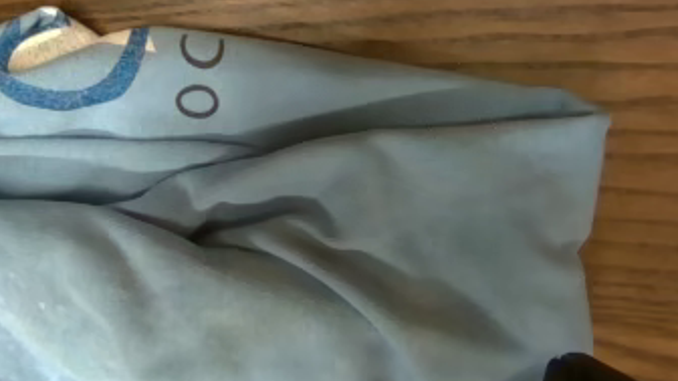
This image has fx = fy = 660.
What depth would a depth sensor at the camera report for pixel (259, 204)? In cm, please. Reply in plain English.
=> From where the picture was taken, pixel (259, 204) is about 21.4 centimeters away.
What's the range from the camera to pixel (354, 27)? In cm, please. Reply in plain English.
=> The picture puts pixel (354, 27) at a depth of 21.4 centimeters.
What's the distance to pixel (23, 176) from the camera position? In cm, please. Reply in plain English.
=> The estimated depth of pixel (23, 176) from the camera is 21.2 centimeters.
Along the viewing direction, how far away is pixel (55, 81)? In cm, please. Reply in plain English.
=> Pixel (55, 81) is at a depth of 19.7 centimeters.
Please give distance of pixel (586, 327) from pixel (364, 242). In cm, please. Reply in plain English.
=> The estimated distance from pixel (364, 242) to pixel (586, 327) is 7.5 centimeters.
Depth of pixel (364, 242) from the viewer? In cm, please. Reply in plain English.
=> The distance from the camera to pixel (364, 242) is 21.6 centimeters.
